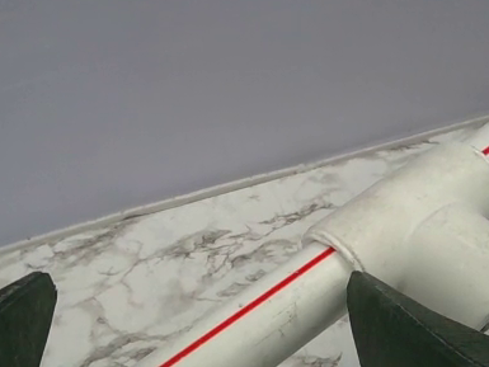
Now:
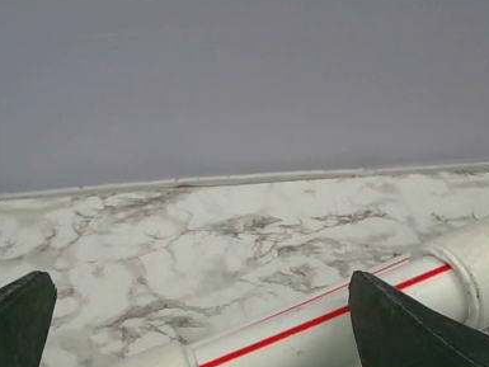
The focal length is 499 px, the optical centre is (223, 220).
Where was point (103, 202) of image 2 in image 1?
[52, 249]
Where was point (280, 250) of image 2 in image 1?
[233, 261]
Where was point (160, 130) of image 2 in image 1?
[92, 167]
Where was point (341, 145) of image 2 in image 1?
[274, 146]
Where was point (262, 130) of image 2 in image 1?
[193, 146]
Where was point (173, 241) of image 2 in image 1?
[127, 274]
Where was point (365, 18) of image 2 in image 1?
[263, 19]
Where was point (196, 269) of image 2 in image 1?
[153, 298]
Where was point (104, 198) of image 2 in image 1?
[53, 245]
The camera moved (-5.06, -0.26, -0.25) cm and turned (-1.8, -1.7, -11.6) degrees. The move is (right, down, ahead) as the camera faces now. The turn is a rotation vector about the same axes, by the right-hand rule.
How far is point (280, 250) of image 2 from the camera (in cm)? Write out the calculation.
Match in image 1: (233, 261)
Lens distortion: small
With the camera's turn undone = (233, 261) rotated by (1.8, 1.7, 11.6) degrees = (241, 248)
Shift in x = 241 − 280 = -39 px
Pixels from centre = 241 − 223 = 18 px
Depth = (focal length × move right − pixels from centre × move ahead) ÷ shift = (499 × (-5.06) − 18 × (-0.25)) ÷ (-39) = (-2524.94 − (-4.5)) ÷ (-39) = -2520.44 ÷ (-39) = 64.6 cm
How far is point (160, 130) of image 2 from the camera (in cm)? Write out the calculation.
Match in image 1: (92, 167)
Lens distortion: small
With the camera's turn undone = (92, 167) rotated by (1.8, 1.7, 11.6) degrees = (122, 128)
Shift in x = 122 − 160 = -38 px
Pixels from centre = 122 − 223 = -101 px
Depth = (focal length × move right − pixels from centre × move ahead) ÷ shift = (499 × (-5.06) − (-101) × (-0.25)) ÷ (-38) = (-2524.94 − 25.25) ÷ (-38) = -2550.19 ÷ (-38) = 67.1 cm
